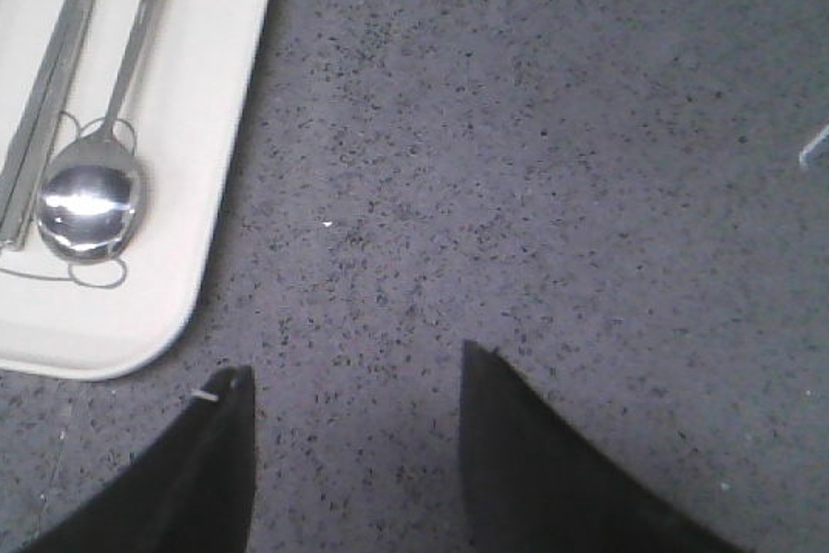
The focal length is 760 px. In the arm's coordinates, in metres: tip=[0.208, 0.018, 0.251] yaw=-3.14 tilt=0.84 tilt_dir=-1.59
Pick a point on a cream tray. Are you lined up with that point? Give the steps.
Cream tray: at (192, 193)
Going straight down, the gripper lands at: (356, 522)
Offset right in the picture ≈ -0.062 m
Offset up in the picture ≈ 0.117 m
Picture right, in the arm's axes = (cos(yaw), sin(yaw)) = (cos(-3.14), sin(-3.14)) = (-1.000, -0.002)
Picture up, in the arm's axes = (-sin(yaw), cos(yaw)) = (0.002, -1.000)
Move = offset right * picture right + offset up * picture up = -0.062 * (-1.000, -0.002) + 0.117 * (0.002, -1.000) = (0.062, -0.117) m
Goal = tip + move = (0.208, 0.018) + (0.062, -0.117) = (0.270, -0.099) m
Length of the move = sqrt(0.062^2 + (-0.117)^2) = 0.132 m
Lined up (within 0.02 m)? 0.132 >= 0.02, so no
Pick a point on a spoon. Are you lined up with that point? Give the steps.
Spoon: at (93, 200)
Going straight down, the gripper lands at: (356, 522)
Offset right in the picture ≈ -0.097 m
Offset up in the picture ≈ 0.112 m
Picture right, in the arm's axes = (cos(yaw), sin(yaw)) = (cos(-3.14), sin(-3.14)) = (-1.000, -0.002)
Picture up, in the arm's axes = (-sin(yaw), cos(yaw)) = (0.002, -1.000)
Move = offset right * picture right + offset up * picture up = -0.097 * (-1.000, -0.002) + 0.112 * (0.002, -1.000) = (0.097, -0.112) m
Goal = tip + move = (0.208, 0.018) + (0.097, -0.112) = (0.305, -0.094) m
Length of the move = sqrt(0.097^2 + (-0.112)^2) = 0.148 m
Lined up (within 0.02 m)? 0.148 >= 0.02, so no
